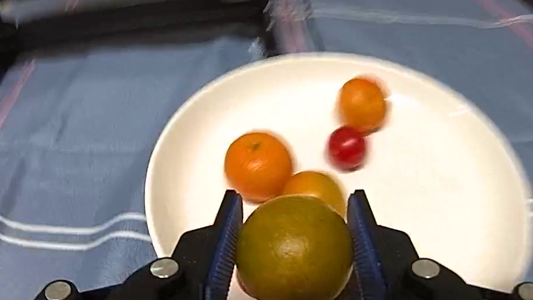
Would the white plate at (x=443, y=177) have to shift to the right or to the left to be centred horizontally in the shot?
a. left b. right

a

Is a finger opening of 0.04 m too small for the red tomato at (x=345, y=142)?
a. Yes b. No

b

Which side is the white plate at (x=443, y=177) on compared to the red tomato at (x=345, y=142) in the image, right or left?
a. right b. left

a

